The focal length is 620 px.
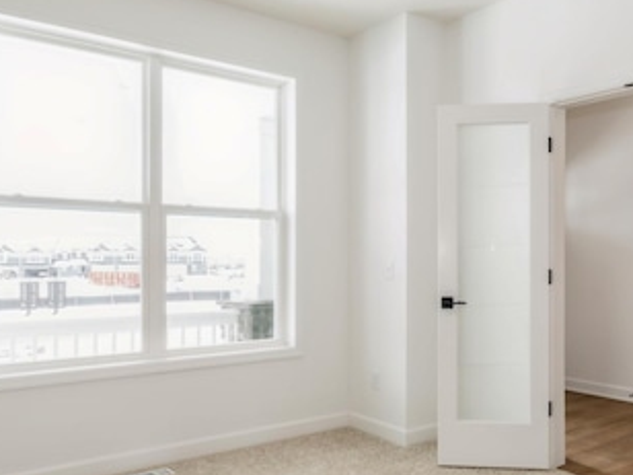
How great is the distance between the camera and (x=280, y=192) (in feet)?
14.7

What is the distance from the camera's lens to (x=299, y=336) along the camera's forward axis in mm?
4369

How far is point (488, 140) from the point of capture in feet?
12.5

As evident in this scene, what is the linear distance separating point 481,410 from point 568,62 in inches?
83.9

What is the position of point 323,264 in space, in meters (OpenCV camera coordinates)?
(0.06, 0.20, 4.52)

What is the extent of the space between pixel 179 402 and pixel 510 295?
2152 millimetres

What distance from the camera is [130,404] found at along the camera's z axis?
3675 millimetres

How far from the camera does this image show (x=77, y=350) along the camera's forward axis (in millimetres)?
3612

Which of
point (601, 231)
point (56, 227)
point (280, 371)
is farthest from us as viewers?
point (601, 231)

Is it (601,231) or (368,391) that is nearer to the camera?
(368,391)

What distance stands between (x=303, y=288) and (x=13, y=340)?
1846mm

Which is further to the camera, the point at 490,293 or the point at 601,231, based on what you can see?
the point at 601,231

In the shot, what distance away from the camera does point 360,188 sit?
14.9ft

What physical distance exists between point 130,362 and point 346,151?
215cm

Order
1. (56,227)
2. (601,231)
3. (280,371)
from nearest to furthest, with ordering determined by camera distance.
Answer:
(56,227) → (280,371) → (601,231)

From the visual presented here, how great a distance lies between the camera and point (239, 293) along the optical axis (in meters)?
4.32

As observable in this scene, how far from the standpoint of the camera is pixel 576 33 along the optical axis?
3.62 meters

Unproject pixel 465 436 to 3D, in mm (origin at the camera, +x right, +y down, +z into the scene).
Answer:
(894, 1193, 3582)

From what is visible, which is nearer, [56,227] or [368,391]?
[56,227]

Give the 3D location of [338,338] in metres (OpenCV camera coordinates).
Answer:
(0.17, 0.76, 4.56)

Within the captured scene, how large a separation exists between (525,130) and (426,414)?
197 cm

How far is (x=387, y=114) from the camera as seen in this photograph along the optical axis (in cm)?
434

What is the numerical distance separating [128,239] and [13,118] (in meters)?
0.89
